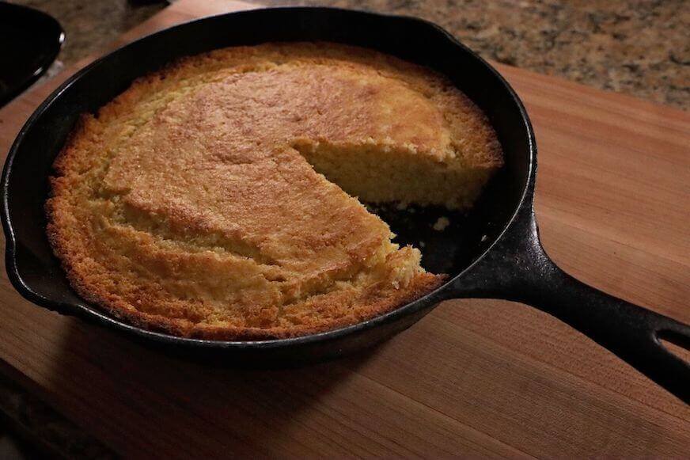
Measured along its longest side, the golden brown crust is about 225 millimeters.
